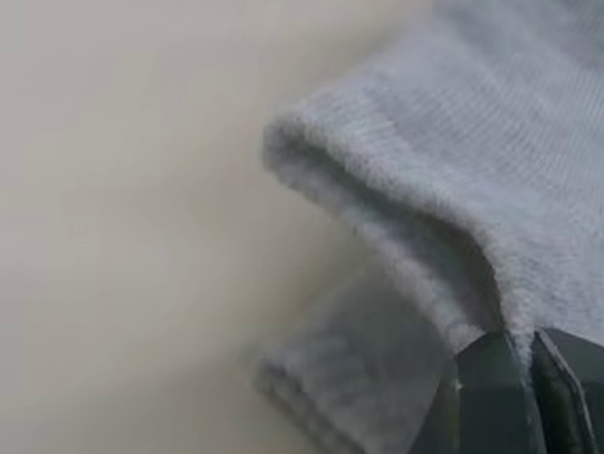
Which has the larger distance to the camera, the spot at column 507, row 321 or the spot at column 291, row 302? the spot at column 291, row 302
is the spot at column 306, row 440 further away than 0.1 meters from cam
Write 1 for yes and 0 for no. 1
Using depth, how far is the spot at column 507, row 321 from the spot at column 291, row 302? 0.057 meters
